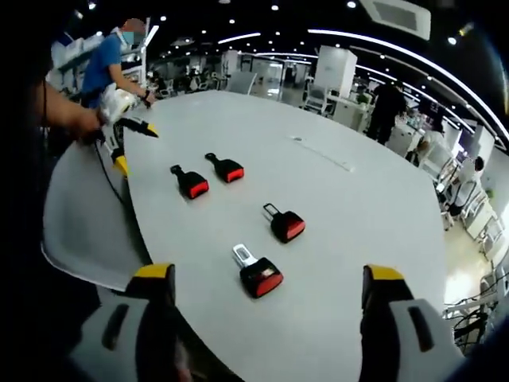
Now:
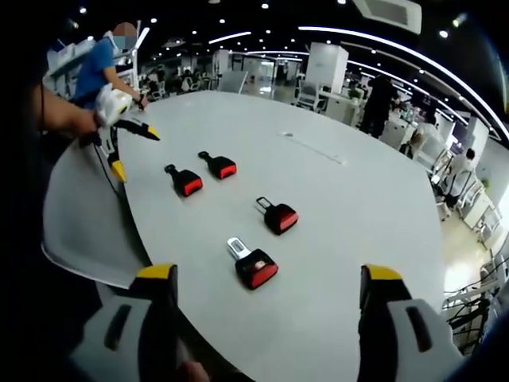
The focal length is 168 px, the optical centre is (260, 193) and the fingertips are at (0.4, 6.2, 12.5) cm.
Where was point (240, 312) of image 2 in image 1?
[244, 319]
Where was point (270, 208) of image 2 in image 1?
[277, 215]
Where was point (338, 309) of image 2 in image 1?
[340, 318]
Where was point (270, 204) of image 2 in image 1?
[277, 211]
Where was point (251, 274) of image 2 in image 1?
[256, 283]
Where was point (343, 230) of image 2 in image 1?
[348, 239]
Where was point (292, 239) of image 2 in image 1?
[298, 248]
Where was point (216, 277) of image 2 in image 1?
[220, 284]
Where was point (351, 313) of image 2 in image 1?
[352, 320]
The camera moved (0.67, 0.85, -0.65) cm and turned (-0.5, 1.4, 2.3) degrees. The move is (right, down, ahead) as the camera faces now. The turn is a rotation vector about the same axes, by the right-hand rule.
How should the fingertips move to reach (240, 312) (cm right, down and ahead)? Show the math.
Same point in image 1: (244, 319)
Lens distortion: too large to triangulate
Depth ≈ 18.8 cm
Right of the camera ≈ -2.7 cm
Down from the camera ≈ 16.4 cm
Offset = (right, down, depth) - fingertips = (-2.7, 16.4, 18.8) - (0.4, 6.2, 12.5) = (-3.1, 10.2, 6.3) cm
Between the fingers? no
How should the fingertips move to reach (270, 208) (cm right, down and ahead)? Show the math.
Same point in image 1: (277, 215)
Lens distortion: small
Corrected for the turn = (277, 215) rotated by (0.5, -1.4, -2.3) degrees = (274, 213)
Shift in y = 213 - 208 = 5 px, too small to triangulate
Depth ≈ 31.6 cm
Right of the camera = (x - centre x) × depth / focal length = (270 - 260) × 31.6 / 168 = 1.9 cm
Down from the camera = (y - centre y) × depth / focal length = (208 - 193) × 31.6 / 168 = 2.8 cm
Offset = (right, down, depth) - fingertips = (1.9, 2.8, 31.6) - (0.4, 6.2, 12.5) = (1.5, -3.4, 19.1) cm
Between the fingers? no
